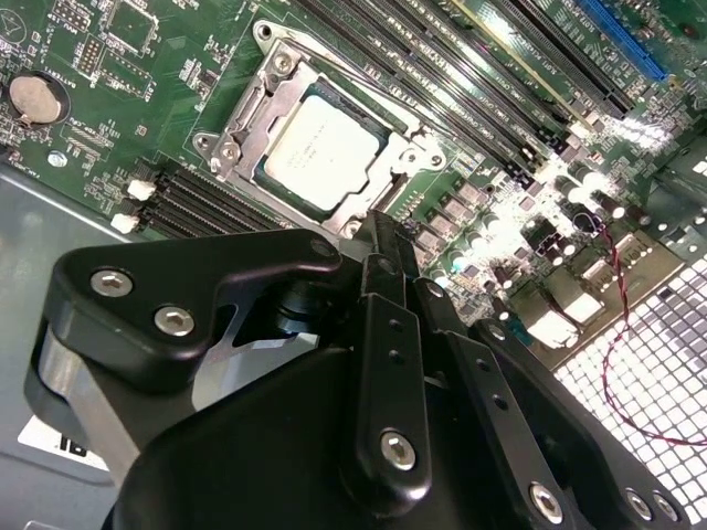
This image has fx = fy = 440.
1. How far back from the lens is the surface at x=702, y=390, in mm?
That's 173 mm.
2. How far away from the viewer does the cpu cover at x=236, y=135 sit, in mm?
The camera is 197 mm from the cpu cover at x=236, y=135.
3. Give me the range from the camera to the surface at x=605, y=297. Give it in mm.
Depth: 228 mm.
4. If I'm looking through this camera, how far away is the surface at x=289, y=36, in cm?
17.8 cm, roughly.
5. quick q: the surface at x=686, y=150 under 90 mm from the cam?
no
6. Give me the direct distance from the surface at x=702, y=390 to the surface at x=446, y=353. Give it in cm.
Looks like 14.5 cm.
